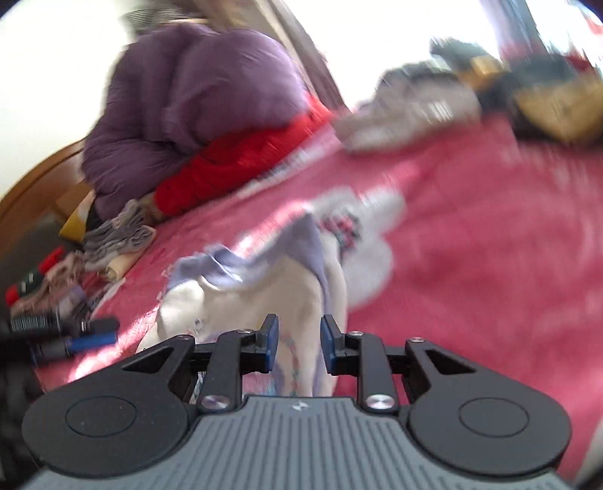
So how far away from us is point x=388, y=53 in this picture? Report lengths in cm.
It's 254.6 cm away.
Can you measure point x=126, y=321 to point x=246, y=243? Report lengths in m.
About 0.252 m, straight-line.
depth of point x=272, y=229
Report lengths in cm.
Around 40.6 cm.
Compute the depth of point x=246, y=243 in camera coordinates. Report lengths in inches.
Depth: 16.1 in.
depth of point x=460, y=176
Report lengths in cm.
Roughly 28.8 cm from the viewpoint.
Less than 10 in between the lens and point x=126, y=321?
No
